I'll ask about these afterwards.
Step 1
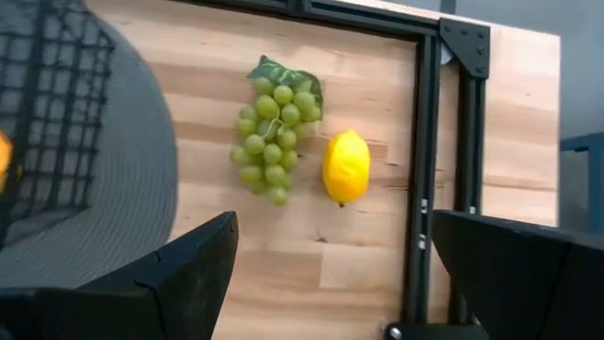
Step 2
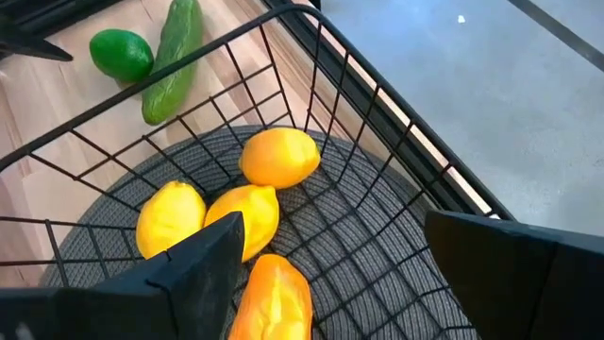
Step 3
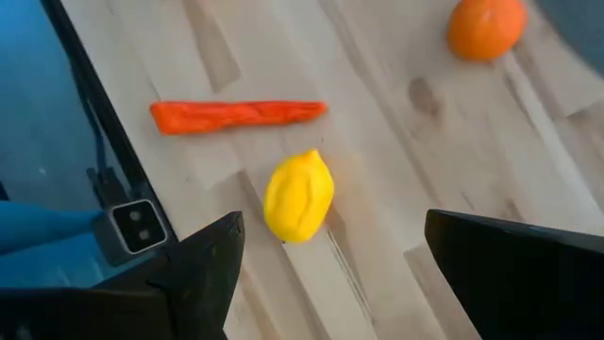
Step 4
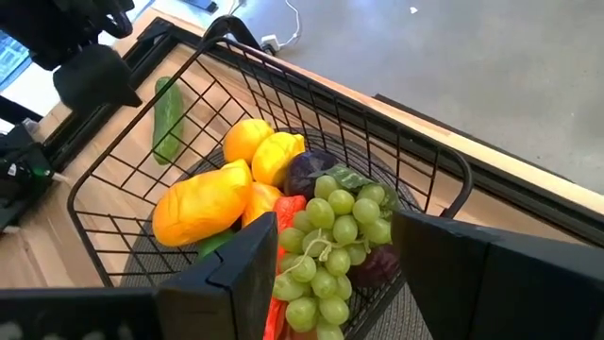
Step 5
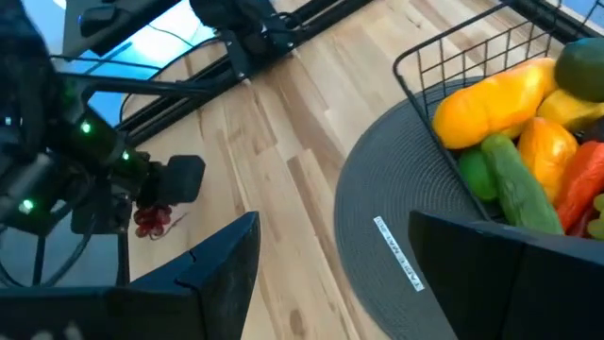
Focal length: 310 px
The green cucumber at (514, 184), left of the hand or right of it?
right
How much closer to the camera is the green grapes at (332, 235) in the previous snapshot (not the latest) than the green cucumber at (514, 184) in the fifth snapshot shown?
0.06 meters
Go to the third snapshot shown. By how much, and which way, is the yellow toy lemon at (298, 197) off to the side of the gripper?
left by 0.02 meters
